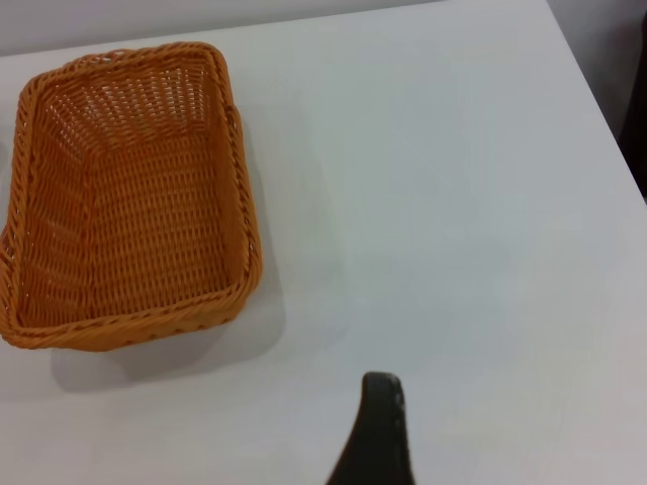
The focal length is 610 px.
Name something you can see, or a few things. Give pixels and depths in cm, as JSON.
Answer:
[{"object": "brown basket", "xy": [126, 191], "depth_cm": 61.3}]

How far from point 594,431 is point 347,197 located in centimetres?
29.0

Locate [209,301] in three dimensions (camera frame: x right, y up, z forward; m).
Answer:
(-0.079, -0.039, 0.446)

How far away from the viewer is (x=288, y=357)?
512 mm

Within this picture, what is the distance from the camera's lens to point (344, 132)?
640mm

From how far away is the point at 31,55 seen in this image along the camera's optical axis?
0.745 m

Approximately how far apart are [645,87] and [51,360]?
874 millimetres

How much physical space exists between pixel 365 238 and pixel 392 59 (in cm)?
24.2

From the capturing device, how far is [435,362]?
1.633 feet

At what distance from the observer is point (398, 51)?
0.698m

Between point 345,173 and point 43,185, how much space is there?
277mm

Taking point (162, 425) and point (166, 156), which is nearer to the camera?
point (162, 425)

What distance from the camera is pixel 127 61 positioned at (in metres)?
0.589

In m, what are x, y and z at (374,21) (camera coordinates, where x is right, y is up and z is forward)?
(0.066, 0.266, 0.727)

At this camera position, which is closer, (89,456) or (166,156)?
(89,456)

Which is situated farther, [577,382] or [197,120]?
[197,120]

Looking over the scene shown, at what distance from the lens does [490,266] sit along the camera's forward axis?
0.540 meters

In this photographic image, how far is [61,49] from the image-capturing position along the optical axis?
2.520 ft
